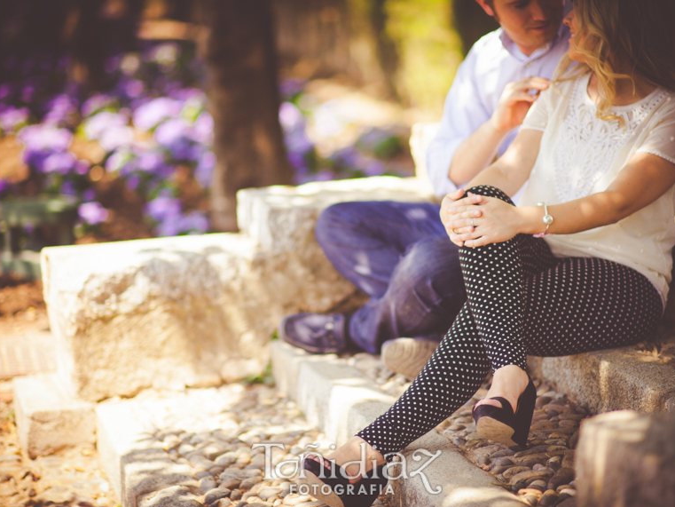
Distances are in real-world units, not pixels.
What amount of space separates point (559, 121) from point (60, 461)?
2.42 meters

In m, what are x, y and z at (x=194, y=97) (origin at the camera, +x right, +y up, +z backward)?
(-1.60, 1.76, -6.75)

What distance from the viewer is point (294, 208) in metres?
2.88

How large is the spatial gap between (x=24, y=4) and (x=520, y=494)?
11.7m

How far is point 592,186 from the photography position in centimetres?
202

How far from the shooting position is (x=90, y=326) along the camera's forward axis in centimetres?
258

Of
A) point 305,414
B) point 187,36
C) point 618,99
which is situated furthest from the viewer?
point 187,36

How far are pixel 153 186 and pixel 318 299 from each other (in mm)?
3078

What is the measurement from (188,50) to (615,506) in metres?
10.8

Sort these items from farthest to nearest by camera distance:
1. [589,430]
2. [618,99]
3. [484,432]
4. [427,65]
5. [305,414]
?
[427,65], [305,414], [618,99], [484,432], [589,430]

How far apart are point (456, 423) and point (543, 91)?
1.25m

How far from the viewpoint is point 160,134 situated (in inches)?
222

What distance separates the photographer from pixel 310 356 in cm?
273

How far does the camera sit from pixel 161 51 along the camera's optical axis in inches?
395

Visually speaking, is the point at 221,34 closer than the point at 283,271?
No

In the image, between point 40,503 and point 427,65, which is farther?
point 427,65

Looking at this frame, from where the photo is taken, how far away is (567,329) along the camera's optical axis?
73.9 inches

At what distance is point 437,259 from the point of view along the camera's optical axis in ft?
7.36

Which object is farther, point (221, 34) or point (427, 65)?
point (427, 65)

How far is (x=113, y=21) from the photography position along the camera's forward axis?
1375 cm

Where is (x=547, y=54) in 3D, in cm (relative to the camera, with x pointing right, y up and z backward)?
(89, 84, -252)

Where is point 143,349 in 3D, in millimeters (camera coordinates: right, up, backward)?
(-873, -431, -2706)

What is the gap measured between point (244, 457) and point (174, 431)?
1.20 feet
